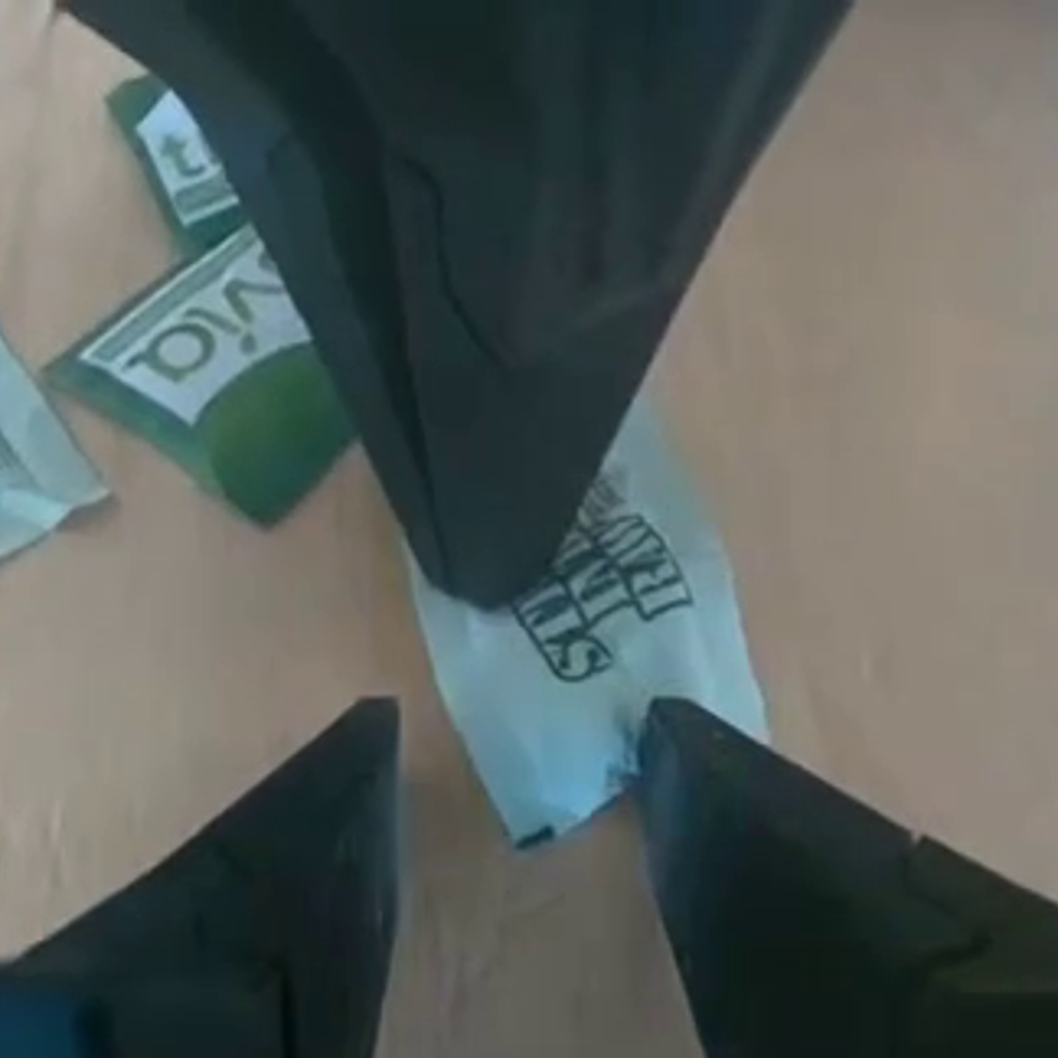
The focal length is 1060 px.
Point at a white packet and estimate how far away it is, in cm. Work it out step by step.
Pixel: (582, 638)
Edge pixels: (439, 691), (726, 558)
Apparent span = sqrt((726 - 439)**2 + (691 - 558)**2) = 316 px
Actual span ~ 3.7 cm
Distance = focal length * actual span / apparent span = 1060 * 3.7 / 316 = 12.4 cm
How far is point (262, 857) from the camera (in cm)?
7.0
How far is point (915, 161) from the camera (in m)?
0.16
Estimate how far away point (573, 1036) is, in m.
0.10
